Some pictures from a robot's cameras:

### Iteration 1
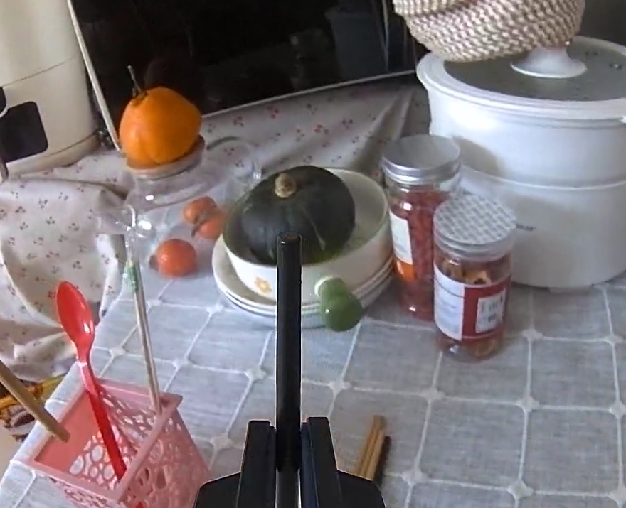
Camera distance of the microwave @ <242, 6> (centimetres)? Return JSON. {"value_cm": 53.5}
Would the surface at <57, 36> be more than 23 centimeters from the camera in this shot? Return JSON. {"value": true}
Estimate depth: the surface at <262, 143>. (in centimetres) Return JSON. {"value_cm": 65.7}
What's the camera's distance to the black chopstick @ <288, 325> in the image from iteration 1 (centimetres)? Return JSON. {"value_cm": 12.8}
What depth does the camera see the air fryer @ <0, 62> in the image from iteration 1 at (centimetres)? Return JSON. {"value_cm": 54.1}

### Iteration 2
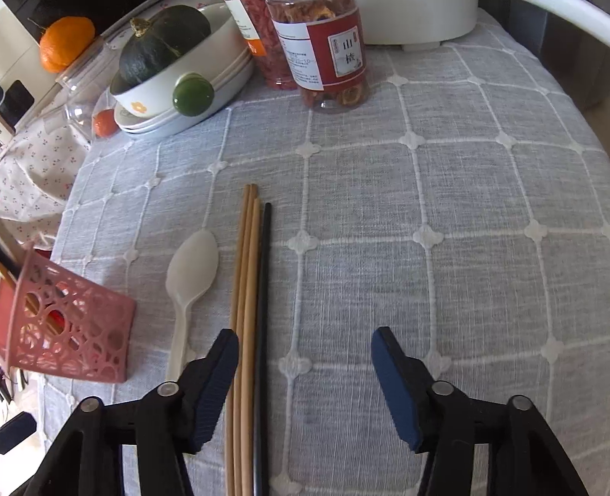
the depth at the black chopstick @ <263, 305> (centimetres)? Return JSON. {"value_cm": 15.2}
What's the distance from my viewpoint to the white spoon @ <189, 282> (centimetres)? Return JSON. {"value_cm": 17.2}
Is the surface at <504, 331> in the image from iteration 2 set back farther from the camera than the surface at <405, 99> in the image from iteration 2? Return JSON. {"value": false}
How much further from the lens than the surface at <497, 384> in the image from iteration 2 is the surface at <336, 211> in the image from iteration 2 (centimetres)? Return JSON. {"value_cm": 5.8}
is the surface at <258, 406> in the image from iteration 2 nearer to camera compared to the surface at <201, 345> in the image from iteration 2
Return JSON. {"value": true}
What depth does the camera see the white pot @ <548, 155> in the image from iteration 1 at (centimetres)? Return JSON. {"value_cm": 35.0}
